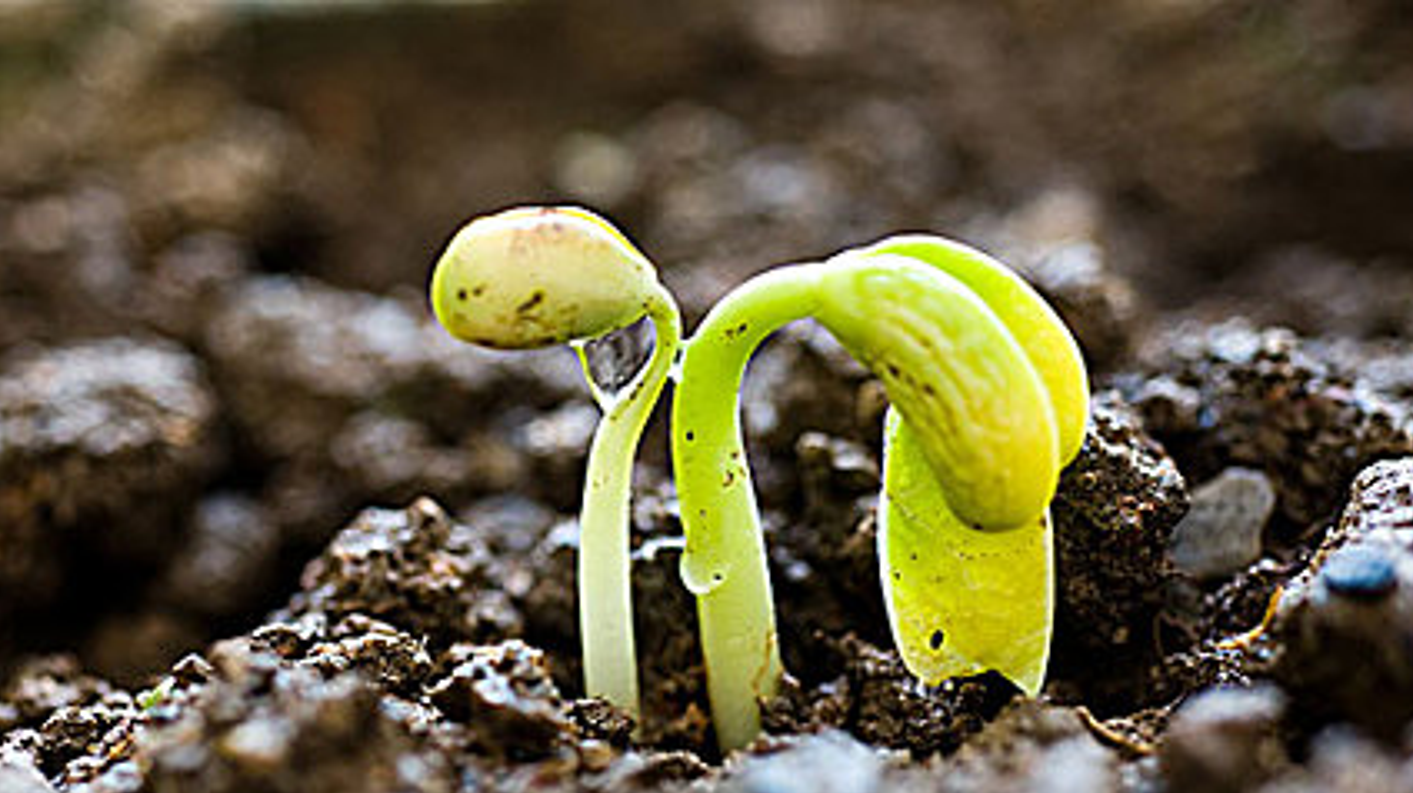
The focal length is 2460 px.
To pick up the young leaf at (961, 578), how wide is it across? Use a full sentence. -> The young leaf at (961, 578) measures 12 mm across.
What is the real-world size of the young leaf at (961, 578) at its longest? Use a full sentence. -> The length of the young leaf at (961, 578) is about 21 mm.
